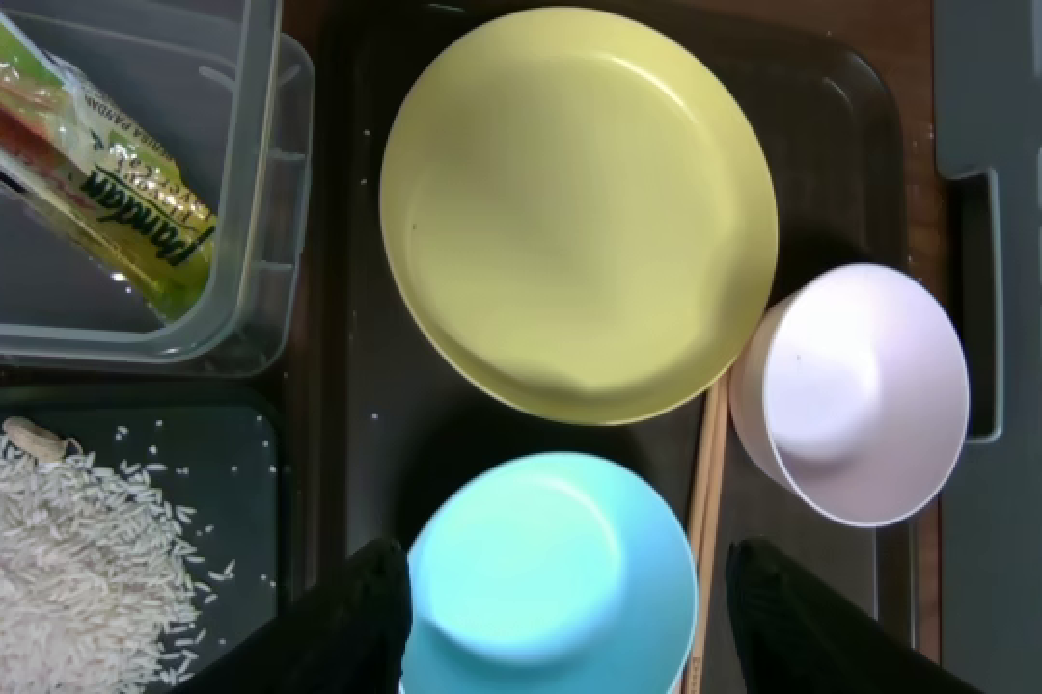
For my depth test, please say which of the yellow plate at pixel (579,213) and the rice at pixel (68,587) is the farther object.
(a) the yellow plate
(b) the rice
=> a
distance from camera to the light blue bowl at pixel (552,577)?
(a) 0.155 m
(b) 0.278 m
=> b
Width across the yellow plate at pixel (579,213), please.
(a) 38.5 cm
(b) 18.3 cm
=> b
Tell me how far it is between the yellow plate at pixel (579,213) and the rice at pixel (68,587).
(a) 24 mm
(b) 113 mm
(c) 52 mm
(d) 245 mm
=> d
